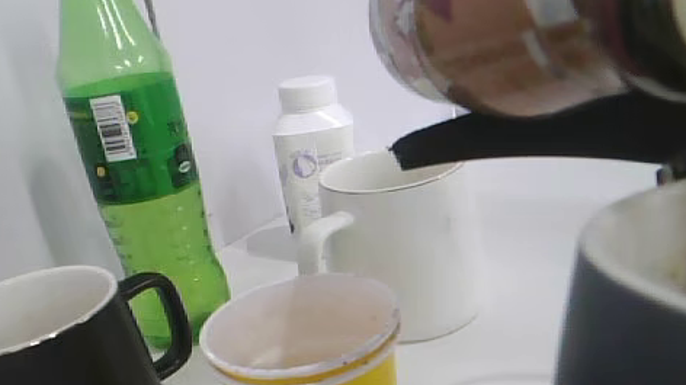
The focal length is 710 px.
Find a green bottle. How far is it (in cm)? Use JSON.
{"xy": [137, 153], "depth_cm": 38.6}
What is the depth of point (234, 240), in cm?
60.2
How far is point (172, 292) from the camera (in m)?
0.356
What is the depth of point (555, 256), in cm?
46.2
